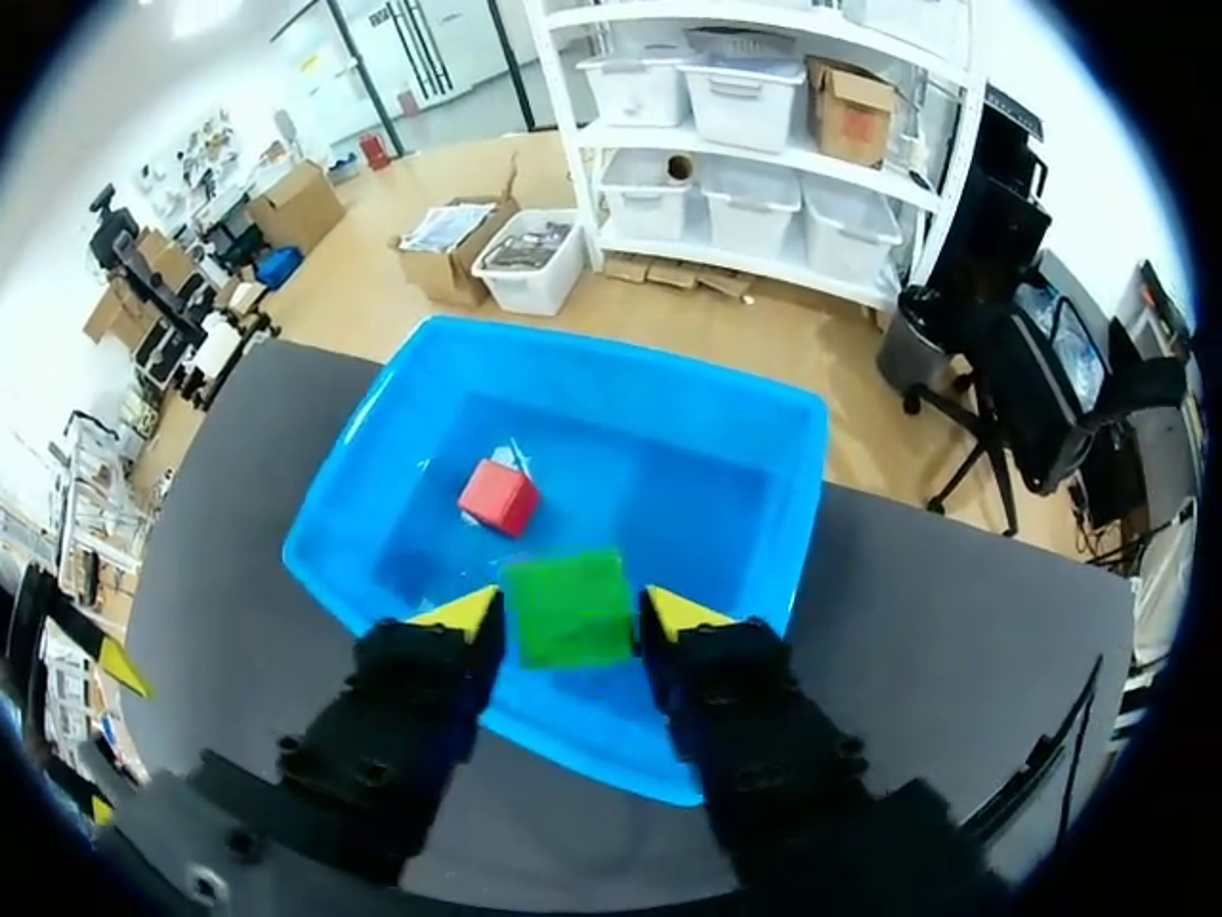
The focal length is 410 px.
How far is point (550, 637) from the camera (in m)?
0.095
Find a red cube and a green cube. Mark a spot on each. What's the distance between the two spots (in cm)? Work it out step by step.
Red cube: pixel (495, 495), depth ≈ 19.9 cm
Green cube: pixel (568, 604), depth ≈ 9.7 cm
Gap across the image ≈ 4.4 cm
Depth gap = 19.9 − 9.7 = 10.2 cm
Straight-line distance = √(gap across the image² + depth gap²) = √(4.4² + 10.2²) = 11.1 cm
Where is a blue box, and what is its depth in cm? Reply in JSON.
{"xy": [797, 499], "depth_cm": 13.2}
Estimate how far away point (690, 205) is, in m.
1.106
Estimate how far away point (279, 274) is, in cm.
193.6
